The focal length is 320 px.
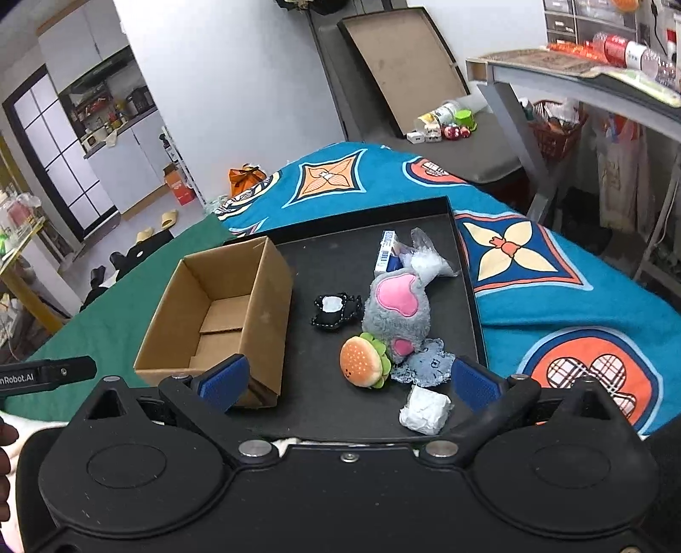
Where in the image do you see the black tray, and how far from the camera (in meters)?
(464,263), 0.383 meters

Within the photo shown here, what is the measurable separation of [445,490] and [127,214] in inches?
124.98

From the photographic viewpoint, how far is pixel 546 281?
1.154 feet

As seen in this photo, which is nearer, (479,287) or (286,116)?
(479,287)

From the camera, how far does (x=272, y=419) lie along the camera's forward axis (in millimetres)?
328

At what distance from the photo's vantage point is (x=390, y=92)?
31.21 inches

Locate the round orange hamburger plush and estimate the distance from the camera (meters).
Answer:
(363, 361), 0.313 meters

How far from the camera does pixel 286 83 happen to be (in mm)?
1485

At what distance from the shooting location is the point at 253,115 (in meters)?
1.51

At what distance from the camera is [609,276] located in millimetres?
321

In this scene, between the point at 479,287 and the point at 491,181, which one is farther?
the point at 491,181

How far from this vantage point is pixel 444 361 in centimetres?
30.6

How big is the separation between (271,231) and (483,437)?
1.723ft

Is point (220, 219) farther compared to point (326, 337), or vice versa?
point (220, 219)

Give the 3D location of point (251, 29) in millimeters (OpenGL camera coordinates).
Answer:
(-509, 1300, -1206)

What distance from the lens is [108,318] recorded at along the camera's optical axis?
58.8 centimetres

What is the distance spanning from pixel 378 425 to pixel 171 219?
209.1 centimetres

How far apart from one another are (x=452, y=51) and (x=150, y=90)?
1.41 metres

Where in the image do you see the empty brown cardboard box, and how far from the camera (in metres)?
(221, 314), 0.454 metres

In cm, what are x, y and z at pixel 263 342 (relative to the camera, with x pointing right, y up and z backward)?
(-9.1, -6.5, -32.4)
